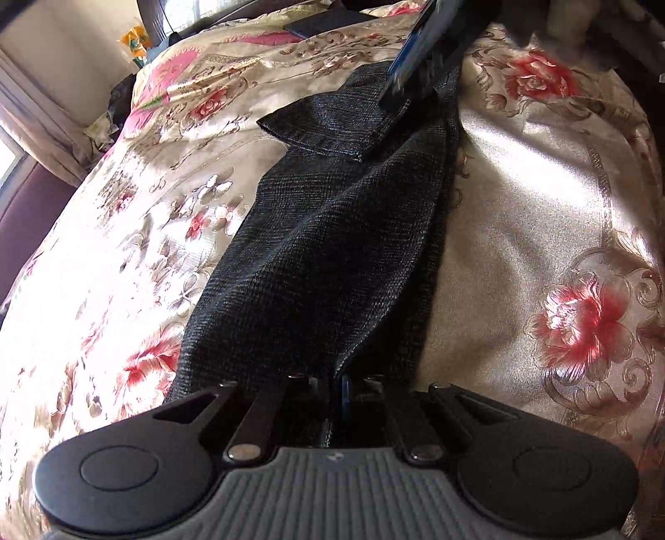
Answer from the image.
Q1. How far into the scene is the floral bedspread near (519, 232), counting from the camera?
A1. around 15.8 cm

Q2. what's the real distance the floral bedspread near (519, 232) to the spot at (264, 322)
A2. around 15.0 cm

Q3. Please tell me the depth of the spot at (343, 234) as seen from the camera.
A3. around 16.3 cm

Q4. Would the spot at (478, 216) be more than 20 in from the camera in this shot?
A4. no

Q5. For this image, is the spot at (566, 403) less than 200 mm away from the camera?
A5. yes

